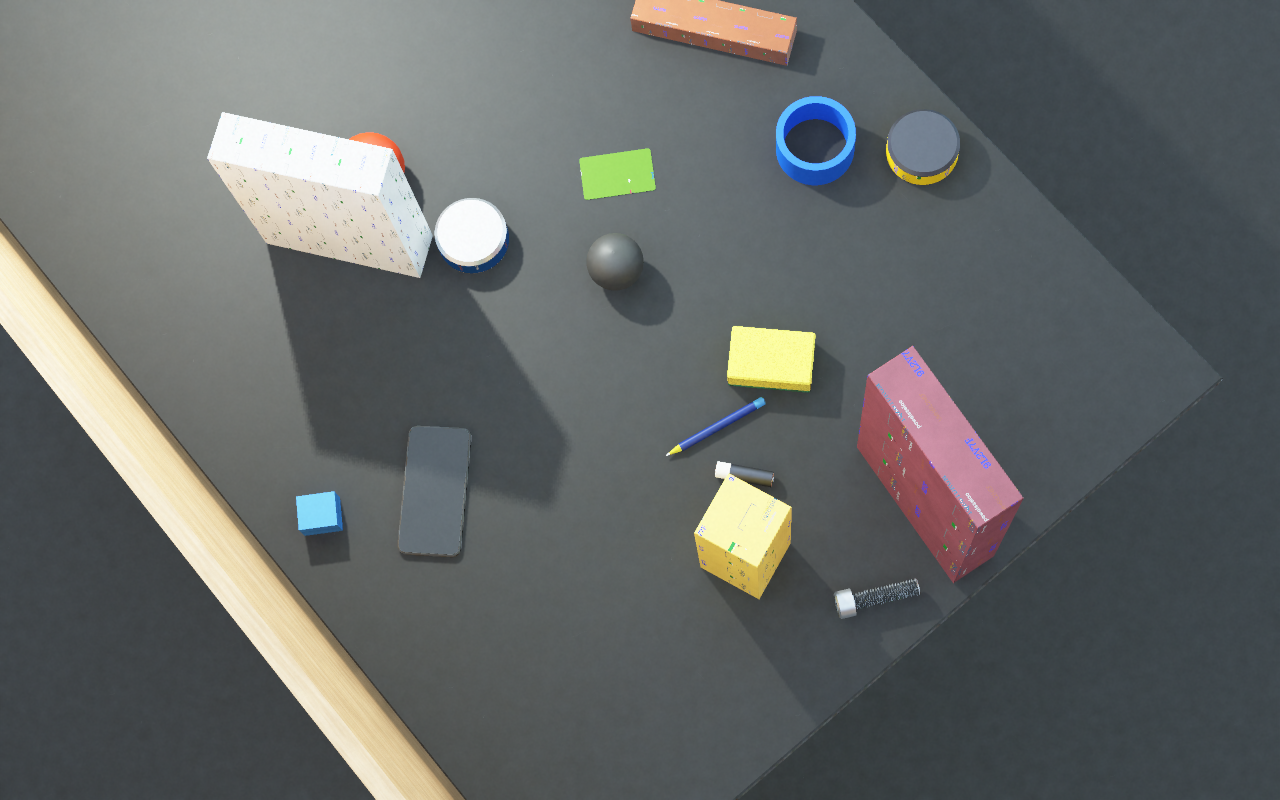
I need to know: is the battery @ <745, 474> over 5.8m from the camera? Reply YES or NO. NO
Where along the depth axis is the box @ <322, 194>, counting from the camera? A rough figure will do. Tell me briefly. Depth: 2.3m.
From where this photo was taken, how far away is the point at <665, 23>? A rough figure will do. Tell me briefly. Around 2.5m.
